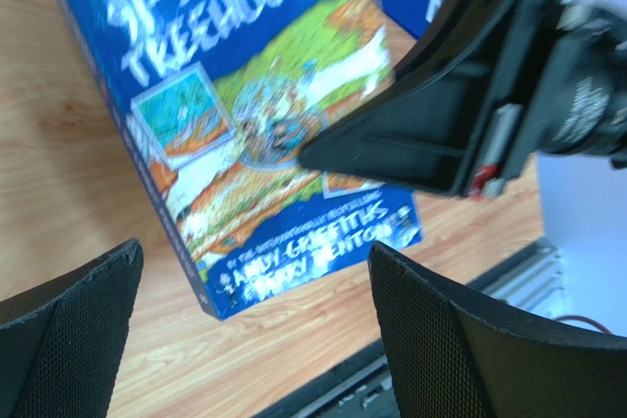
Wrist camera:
What's the left-right separation from the fingertips to the blue cartoon cover near (235, 58)? I need it in meters. left by 0.011 m
how far ahead of the gripper tips is the blue cartoon cover near (235, 58) along its axis
I need it in meters. 0.106 m
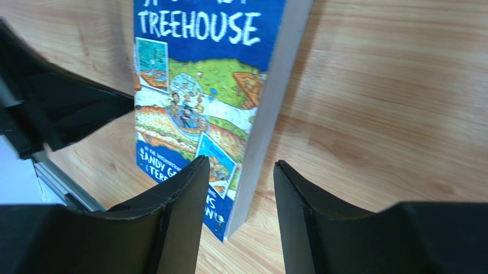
What's the left-right separation from the fingertips to the blue book? I need it in meters. left by 0.015 m
how far ahead of the gripper tips is the blue book along its axis
I need it in meters. 0.055 m
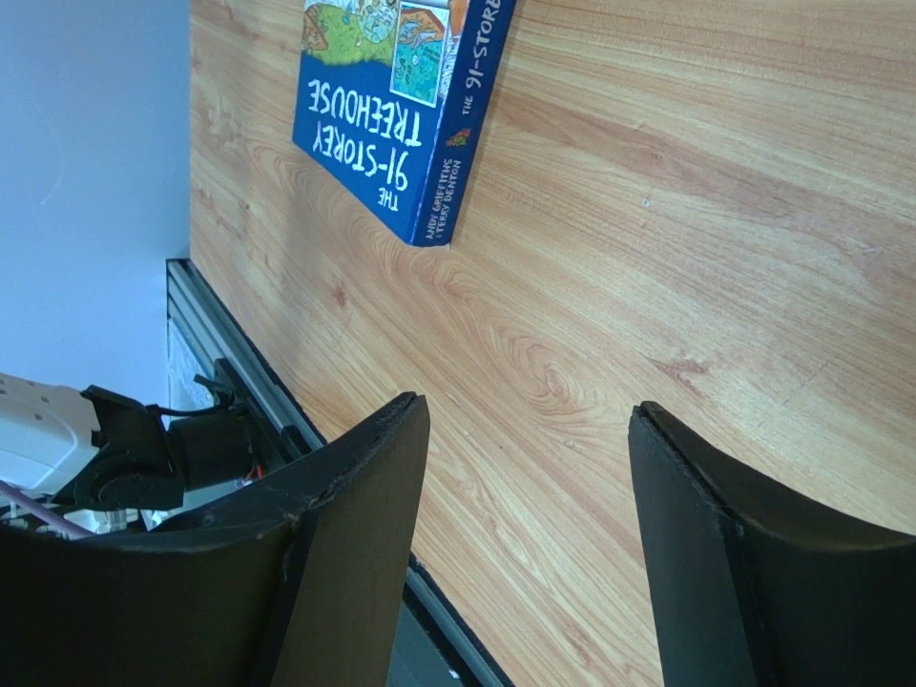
What's the left-right separation from the fingertips to the blue Treehouse book? I need it in meters. left by 0.056 m
how far ahead of the gripper tips is the blue Treehouse book along its axis
I need it in meters. 0.190 m
